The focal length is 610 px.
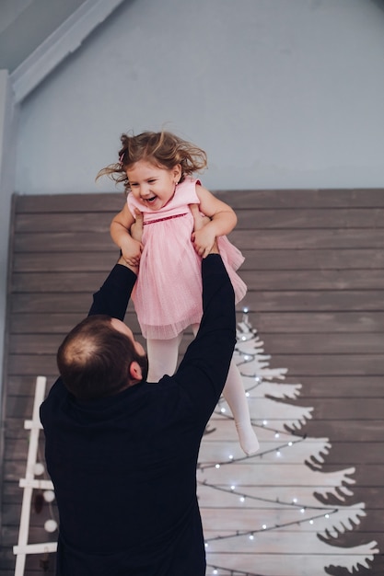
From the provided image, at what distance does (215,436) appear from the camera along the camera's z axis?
10.0ft

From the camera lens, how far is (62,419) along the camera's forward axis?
1.33 metres

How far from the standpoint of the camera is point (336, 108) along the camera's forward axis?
131 inches

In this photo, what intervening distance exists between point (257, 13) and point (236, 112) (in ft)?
1.94

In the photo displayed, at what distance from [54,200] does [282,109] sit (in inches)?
52.9

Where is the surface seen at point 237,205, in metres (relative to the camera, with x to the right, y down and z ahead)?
(0.24, -0.44, 3.21)

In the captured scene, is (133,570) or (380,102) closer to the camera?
(133,570)

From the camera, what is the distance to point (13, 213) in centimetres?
330

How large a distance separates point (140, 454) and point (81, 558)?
1.03ft

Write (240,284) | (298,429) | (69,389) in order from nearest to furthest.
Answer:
(69,389) → (240,284) → (298,429)

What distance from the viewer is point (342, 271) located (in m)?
3.17

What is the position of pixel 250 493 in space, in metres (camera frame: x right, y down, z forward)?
(0.29, 1.03, 3.02)

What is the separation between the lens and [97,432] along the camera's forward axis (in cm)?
131

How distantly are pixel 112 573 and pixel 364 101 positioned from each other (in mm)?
2803

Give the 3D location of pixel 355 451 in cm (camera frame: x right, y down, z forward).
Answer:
(82, 82, 303)

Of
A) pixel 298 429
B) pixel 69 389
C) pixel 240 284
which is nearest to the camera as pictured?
pixel 69 389

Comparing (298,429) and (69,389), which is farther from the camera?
(298,429)

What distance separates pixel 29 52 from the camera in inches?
127

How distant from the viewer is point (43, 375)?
3.19m

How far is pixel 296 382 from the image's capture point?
10.1 feet

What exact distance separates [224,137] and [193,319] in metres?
1.80

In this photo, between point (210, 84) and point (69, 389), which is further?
point (210, 84)

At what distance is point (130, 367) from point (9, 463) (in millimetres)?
2084
